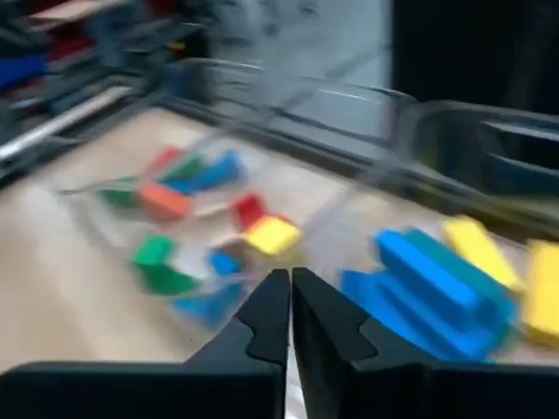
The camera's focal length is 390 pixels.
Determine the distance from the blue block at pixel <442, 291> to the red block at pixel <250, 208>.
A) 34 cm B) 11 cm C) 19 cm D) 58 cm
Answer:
C
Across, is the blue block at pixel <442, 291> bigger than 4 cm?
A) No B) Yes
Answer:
A
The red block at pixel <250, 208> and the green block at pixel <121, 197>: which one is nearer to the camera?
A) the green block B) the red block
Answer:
B
